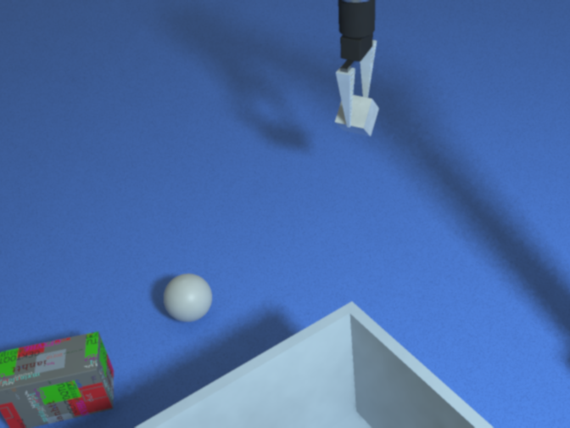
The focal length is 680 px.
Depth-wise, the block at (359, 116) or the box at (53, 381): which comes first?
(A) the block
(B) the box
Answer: (B)
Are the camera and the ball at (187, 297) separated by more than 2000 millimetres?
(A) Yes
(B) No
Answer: (B)
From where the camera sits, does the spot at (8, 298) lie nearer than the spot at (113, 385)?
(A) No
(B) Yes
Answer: (A)
